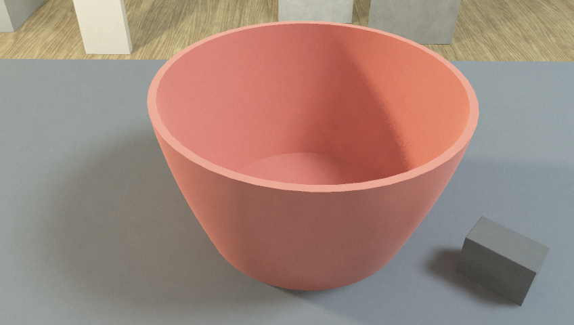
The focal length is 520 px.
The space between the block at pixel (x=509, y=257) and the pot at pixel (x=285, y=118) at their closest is 3cm.
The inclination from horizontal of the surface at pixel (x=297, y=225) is 79°.
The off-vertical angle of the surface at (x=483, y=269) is 0°.
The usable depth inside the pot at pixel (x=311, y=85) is 10cm.
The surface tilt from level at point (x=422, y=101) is 77°.
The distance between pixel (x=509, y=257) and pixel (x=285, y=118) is 19cm.
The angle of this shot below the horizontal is 38°.
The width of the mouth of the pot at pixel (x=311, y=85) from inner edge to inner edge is 18cm.
